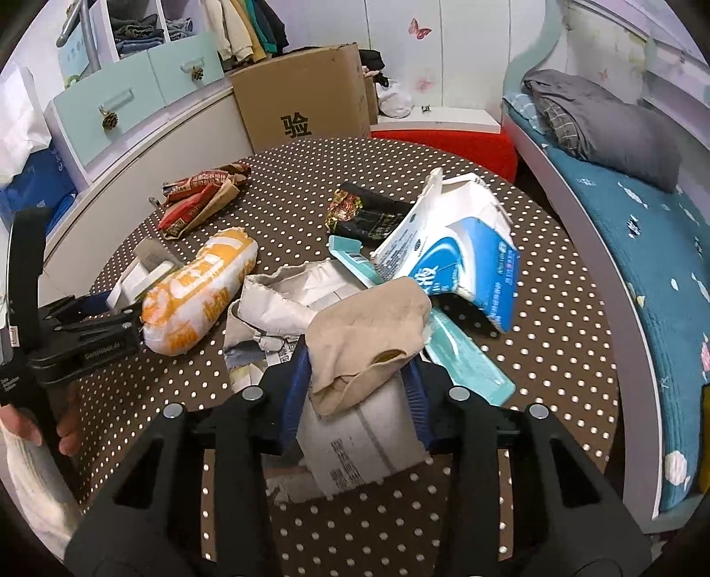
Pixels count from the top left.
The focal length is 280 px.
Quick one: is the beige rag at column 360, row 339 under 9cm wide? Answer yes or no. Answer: yes
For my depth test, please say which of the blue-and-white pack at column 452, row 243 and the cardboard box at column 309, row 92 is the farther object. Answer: the cardboard box
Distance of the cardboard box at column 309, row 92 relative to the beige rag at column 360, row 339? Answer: 96.4cm
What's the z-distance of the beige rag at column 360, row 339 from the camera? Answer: 11.2cm
